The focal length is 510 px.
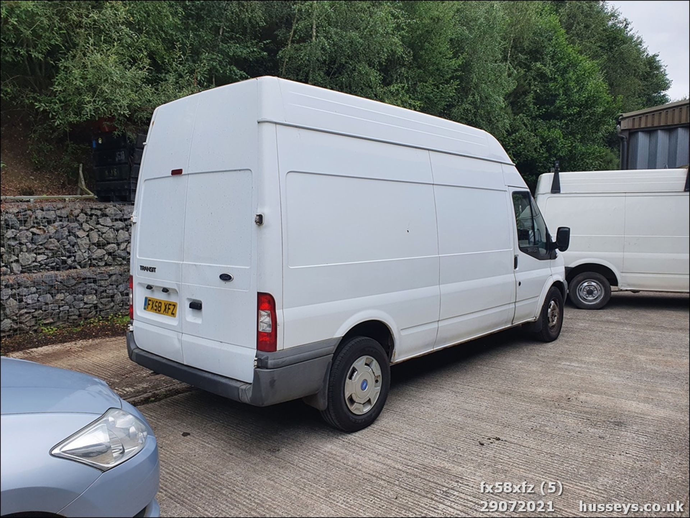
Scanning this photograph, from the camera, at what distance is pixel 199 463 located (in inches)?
139

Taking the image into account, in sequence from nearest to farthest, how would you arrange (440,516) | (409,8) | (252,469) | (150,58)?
(440,516) < (252,469) < (150,58) < (409,8)

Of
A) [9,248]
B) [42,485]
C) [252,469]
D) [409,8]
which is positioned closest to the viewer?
[42,485]

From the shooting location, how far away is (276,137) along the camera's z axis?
3.47 meters

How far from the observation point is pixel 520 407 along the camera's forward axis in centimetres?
450

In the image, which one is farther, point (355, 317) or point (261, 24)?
point (261, 24)

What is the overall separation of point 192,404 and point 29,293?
10.8 ft

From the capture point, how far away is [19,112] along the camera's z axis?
9.57 meters

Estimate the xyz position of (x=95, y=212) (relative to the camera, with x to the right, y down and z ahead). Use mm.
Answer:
(-3608, -666, 7328)

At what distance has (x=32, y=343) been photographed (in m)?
6.25

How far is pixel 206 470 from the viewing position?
3438mm

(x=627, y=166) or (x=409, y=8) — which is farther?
(x=409, y=8)

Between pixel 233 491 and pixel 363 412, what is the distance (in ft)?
4.15

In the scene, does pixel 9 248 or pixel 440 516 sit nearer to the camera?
pixel 440 516

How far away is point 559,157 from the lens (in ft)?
9.60

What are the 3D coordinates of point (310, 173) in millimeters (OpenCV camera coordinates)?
(-248, -617, 3652)

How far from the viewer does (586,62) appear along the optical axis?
216cm

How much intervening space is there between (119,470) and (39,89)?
8713 mm

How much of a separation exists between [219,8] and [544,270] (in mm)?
7998

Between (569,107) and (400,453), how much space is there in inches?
100

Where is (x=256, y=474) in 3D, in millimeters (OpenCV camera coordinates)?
(-590, 1435, 3369)

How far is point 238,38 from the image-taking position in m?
10.6

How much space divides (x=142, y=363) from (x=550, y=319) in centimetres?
506
